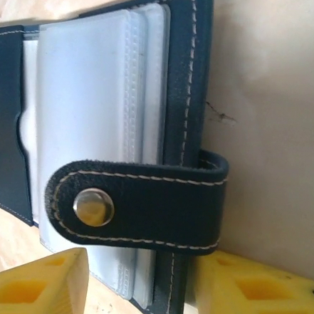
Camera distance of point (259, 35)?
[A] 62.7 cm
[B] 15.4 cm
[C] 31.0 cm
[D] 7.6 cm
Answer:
[D]
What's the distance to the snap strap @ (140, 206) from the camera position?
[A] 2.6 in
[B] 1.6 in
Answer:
[A]
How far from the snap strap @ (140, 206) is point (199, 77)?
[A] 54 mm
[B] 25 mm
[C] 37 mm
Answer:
[C]
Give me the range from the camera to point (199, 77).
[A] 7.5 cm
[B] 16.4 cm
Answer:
[A]
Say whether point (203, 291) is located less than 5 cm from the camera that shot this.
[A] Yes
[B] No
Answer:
[B]
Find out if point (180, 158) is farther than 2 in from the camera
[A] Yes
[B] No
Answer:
[A]
